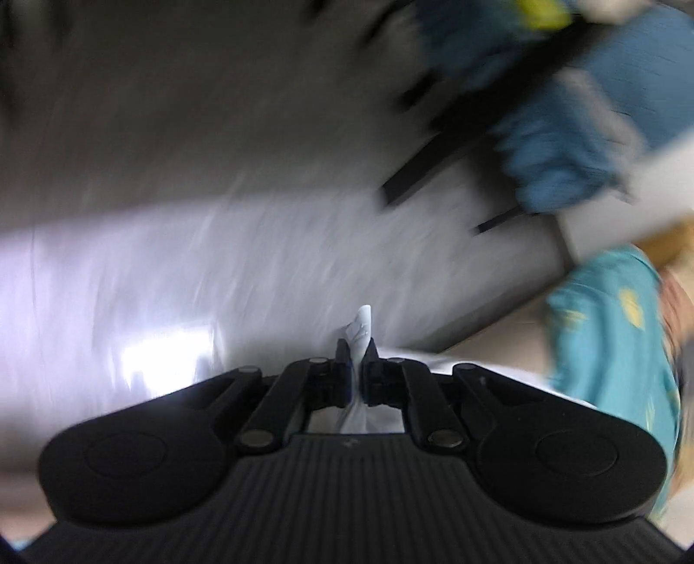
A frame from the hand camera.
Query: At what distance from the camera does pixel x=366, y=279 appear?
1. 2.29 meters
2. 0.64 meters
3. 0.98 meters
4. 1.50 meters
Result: 2.
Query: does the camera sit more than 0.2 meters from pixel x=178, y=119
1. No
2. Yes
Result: 2.
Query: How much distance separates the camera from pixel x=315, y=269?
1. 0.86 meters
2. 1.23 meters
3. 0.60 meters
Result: 3.
